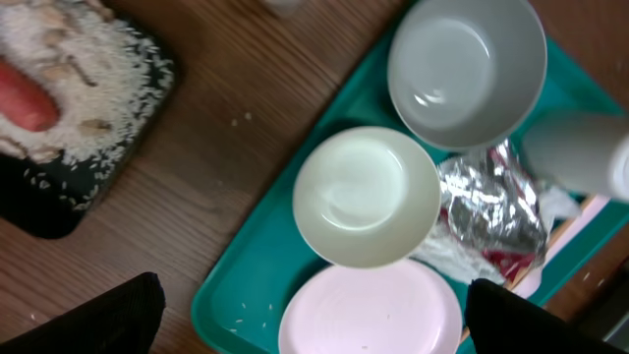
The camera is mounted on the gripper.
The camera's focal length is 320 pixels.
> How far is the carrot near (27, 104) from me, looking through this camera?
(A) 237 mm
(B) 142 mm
A
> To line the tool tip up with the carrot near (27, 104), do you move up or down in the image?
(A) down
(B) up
B
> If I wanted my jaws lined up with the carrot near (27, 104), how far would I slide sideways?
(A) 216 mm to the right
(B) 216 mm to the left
B
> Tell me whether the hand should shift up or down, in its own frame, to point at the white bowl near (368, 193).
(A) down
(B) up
A
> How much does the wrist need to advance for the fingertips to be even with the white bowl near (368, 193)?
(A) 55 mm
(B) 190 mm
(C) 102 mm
B
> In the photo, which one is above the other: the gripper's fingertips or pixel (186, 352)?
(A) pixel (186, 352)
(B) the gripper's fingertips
B
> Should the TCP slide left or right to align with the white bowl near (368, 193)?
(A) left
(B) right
B
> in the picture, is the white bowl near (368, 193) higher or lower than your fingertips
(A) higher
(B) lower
A
